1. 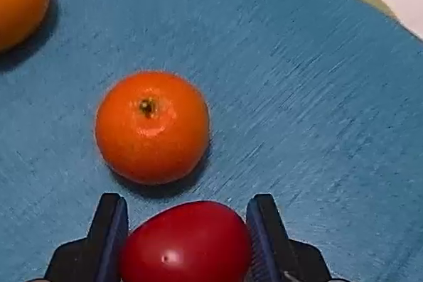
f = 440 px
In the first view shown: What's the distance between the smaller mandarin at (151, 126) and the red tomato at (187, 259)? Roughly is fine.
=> The red tomato at (187, 259) lies at a distance from the smaller mandarin at (151, 126) of about 5 cm.
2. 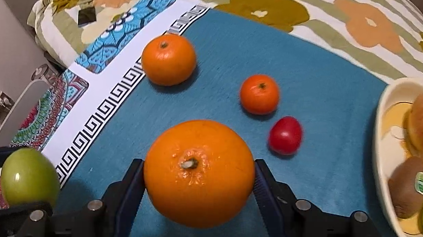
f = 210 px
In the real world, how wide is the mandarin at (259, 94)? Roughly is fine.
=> A grasp on the mandarin at (259, 94) requires a jaw opening of about 4 cm.
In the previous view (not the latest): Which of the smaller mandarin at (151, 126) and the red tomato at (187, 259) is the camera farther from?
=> Out of the smaller mandarin at (151, 126) and the red tomato at (187, 259), the one further from the camera is the smaller mandarin.
